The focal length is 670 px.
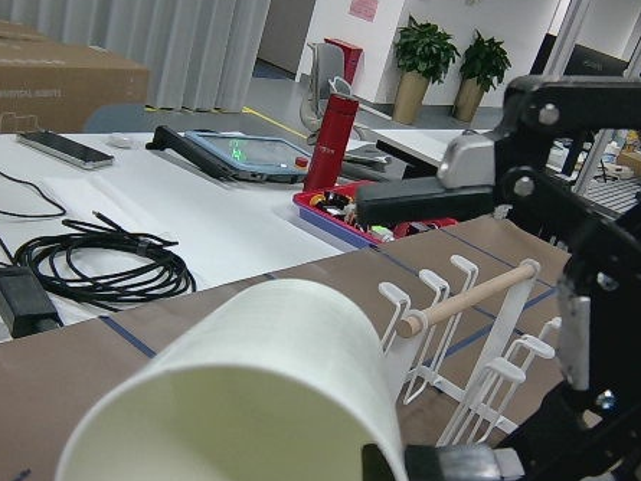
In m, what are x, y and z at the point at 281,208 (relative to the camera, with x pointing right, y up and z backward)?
(-0.076, 0.063, -1.315)

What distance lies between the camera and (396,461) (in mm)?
138

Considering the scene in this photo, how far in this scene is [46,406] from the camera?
21.42 inches

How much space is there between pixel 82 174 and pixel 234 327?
1108mm

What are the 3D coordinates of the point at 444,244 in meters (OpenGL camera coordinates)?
(0.219, -0.006, -1.171)

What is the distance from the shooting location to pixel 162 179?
128.7 cm

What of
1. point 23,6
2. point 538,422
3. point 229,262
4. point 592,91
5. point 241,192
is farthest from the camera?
point 23,6

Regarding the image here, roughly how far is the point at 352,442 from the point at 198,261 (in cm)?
83.4

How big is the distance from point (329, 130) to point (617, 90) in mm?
1203

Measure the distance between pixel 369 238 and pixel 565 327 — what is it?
1.024 m

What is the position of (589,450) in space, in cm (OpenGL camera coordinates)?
(8.3, -6.5, -20.2)

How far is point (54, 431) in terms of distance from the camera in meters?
0.522

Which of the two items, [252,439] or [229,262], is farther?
[229,262]

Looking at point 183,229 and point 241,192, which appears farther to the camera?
point 241,192

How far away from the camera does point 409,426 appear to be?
2.138 feet

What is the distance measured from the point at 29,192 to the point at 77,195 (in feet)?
0.228

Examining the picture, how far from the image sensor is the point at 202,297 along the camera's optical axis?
76.9cm

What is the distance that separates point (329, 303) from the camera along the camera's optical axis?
194mm

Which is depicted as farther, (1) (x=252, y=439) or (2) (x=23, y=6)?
(2) (x=23, y=6)

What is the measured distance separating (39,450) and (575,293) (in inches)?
17.31

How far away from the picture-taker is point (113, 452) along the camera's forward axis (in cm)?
16.5

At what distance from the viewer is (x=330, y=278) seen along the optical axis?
91.0cm

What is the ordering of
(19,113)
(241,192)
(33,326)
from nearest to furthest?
(33,326) < (241,192) < (19,113)
